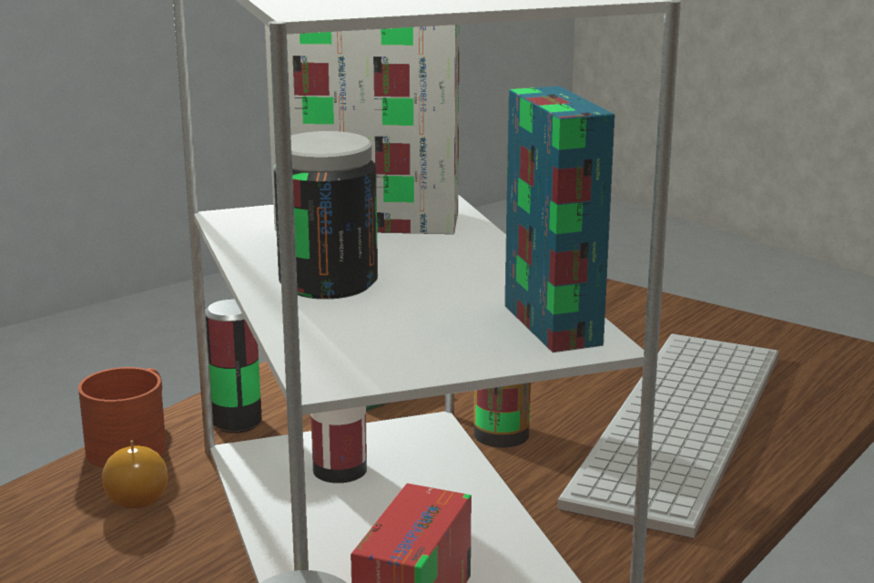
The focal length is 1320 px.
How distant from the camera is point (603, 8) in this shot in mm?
839

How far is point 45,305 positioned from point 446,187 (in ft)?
9.703

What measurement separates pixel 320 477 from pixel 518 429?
0.707ft

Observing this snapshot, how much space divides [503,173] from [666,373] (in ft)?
11.488

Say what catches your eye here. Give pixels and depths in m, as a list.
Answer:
- keyboard [685,436]: 1.347 m
- box [418,539]: 1.031 m

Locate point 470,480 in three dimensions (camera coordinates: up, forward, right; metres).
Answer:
(-0.184, 1.282, 0.032)

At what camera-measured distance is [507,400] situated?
134.2 centimetres

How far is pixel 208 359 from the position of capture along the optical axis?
137.2 cm

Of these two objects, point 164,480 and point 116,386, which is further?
point 116,386

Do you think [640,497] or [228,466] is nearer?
[640,497]

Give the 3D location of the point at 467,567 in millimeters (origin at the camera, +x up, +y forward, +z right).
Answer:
(-233, 1113, 26)

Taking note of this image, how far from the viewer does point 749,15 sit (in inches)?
171.50

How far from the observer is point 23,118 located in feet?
12.117

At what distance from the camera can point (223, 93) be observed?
13.402 feet

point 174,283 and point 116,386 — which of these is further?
point 174,283

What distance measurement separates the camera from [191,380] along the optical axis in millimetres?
3486

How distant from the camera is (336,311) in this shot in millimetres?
1021

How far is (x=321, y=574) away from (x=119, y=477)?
0.395 metres
